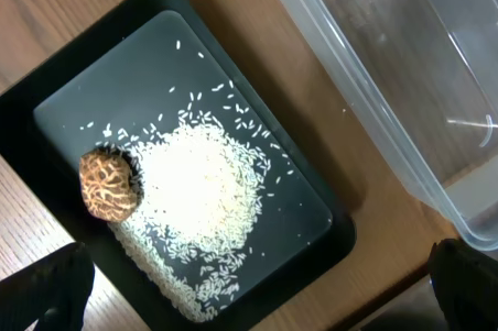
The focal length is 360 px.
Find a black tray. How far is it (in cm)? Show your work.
Pixel: (41, 136)
Edges: (67, 44), (272, 310)
Apparent size = √((272 - 67)² + (310 - 44)²) = 336 px
Real size ≈ 28.5 cm
Depth = focal length × real size / apparent size = 360 × 28.5 / 336 = 30.5 cm
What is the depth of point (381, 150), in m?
0.325
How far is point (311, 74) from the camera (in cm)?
32.6
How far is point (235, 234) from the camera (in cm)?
33.0
